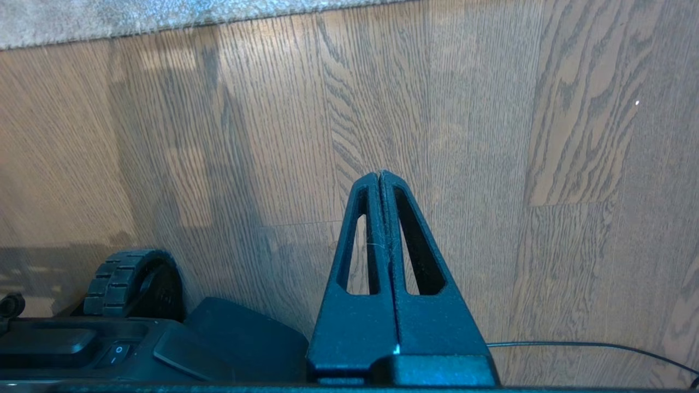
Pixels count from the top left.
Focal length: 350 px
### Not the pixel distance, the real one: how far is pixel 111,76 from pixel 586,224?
About 66.0 cm, straight-line.

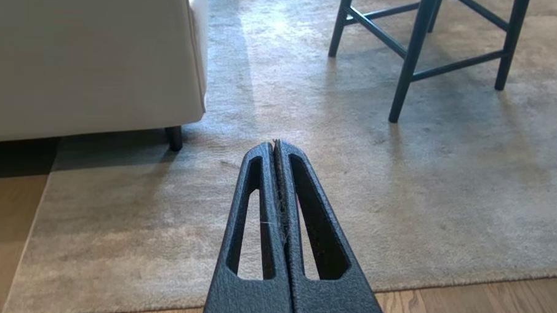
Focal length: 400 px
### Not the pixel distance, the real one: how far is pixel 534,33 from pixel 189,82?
About 130.2 cm, straight-line.

